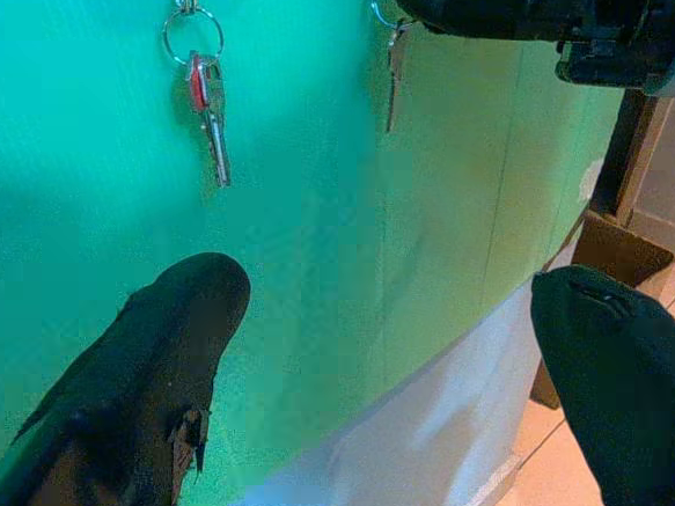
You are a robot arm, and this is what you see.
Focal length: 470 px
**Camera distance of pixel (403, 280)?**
Pixel (403, 280) lies at roughly 31.4 centimetres from the camera.

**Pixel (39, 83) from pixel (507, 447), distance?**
Pixel (507, 447) lies at a distance from pixel (39, 83) of about 83.9 centimetres.

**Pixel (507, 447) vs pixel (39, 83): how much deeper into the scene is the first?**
From the camera, pixel (507, 447) is more distant than pixel (39, 83) by 65.6 centimetres.

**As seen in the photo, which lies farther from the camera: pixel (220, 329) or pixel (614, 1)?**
Of the pair pixel (220, 329) and pixel (614, 1), the one farther out is pixel (614, 1).

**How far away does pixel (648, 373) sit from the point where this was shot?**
The camera sees pixel (648, 373) at a depth of 6.5 centimetres.

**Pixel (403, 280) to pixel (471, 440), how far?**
Pixel (471, 440) lies at a distance from pixel (403, 280) of about 39.5 centimetres.

